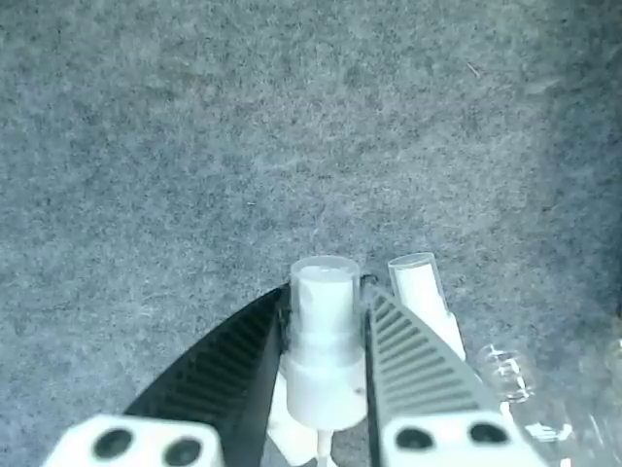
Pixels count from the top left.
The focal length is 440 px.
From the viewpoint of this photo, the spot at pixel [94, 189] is 18.2 cm away.
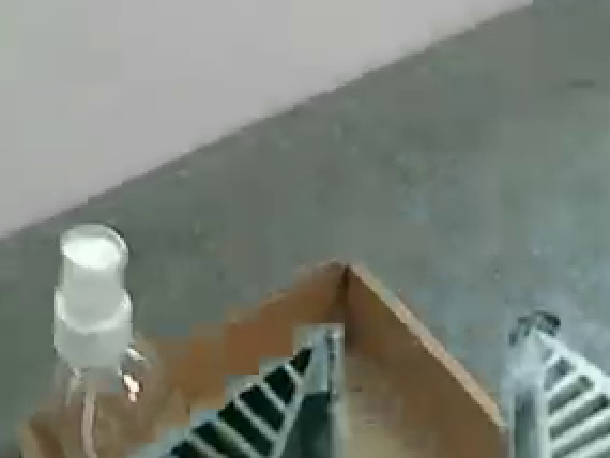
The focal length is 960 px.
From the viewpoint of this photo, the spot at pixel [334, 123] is 58.1 cm away.
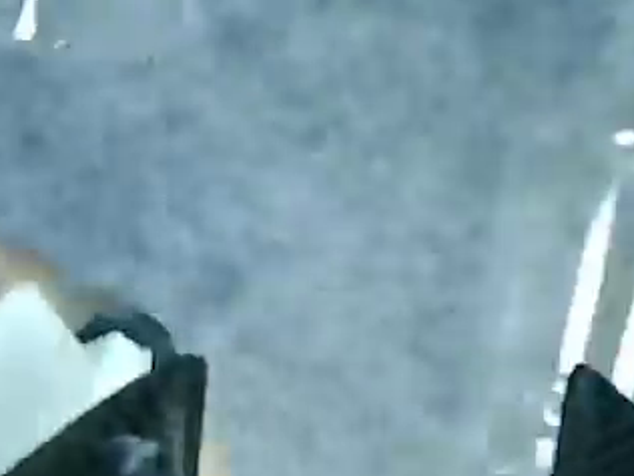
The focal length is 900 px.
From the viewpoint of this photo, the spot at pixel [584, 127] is 15.9 cm away.
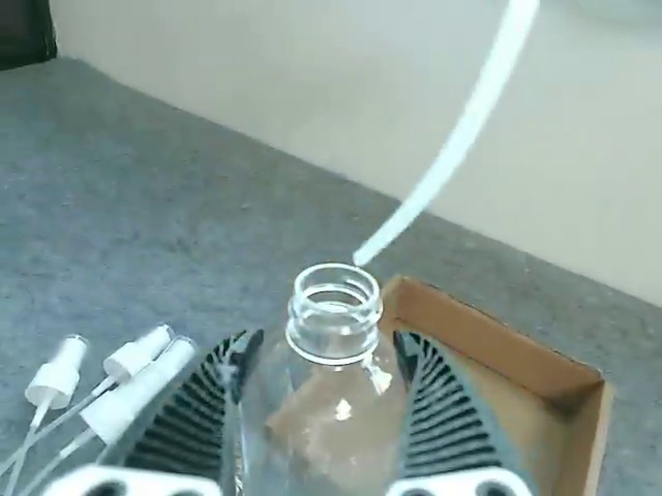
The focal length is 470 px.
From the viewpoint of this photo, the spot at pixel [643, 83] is 35.4 cm away.
